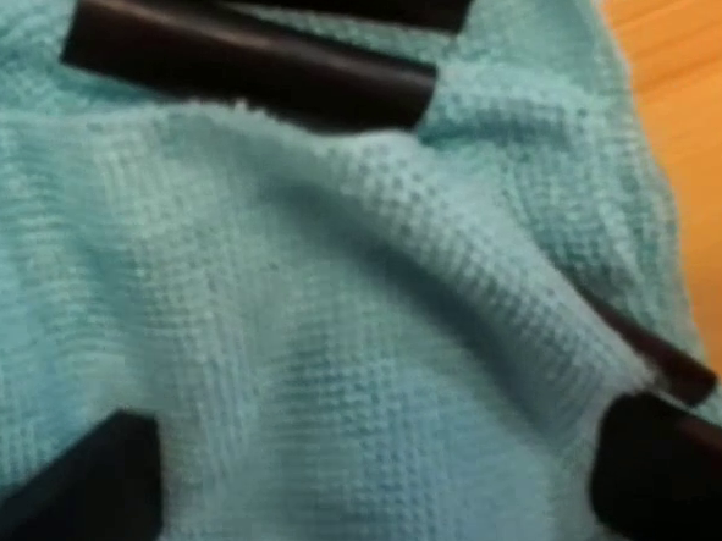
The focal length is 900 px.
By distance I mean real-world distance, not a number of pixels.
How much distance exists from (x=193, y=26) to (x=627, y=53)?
0.219 ft

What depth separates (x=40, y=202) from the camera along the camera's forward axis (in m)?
0.13

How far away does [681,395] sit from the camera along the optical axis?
0.15 m

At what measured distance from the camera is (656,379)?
0.15 meters

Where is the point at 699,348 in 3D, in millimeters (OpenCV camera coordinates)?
(54, 13, 157)

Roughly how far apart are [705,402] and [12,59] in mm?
120

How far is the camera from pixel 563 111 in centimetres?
14.2

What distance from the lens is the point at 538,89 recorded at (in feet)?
0.46

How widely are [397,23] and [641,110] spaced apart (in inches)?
1.66

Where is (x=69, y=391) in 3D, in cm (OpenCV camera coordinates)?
(-4.7, 2.0, 13.9)

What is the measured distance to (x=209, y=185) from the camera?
0.13 m

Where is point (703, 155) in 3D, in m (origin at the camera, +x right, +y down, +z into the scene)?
(0.052, -0.018, 0.152)

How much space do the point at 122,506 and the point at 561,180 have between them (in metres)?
0.08

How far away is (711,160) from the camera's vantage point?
0.15 m

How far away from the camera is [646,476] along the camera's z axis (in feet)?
0.50

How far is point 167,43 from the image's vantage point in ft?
0.41
